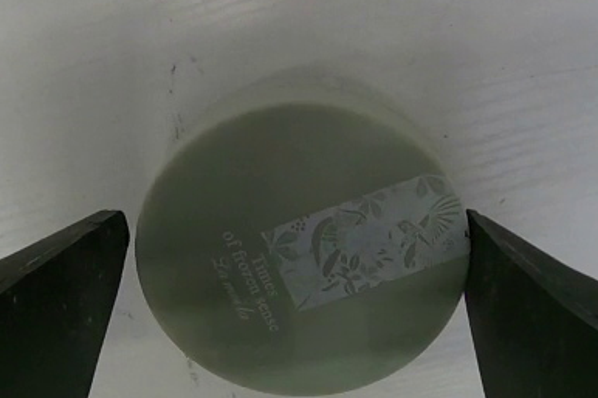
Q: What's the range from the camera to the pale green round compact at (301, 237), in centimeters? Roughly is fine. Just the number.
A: 13
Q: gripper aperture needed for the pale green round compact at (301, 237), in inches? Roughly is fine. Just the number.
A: 3
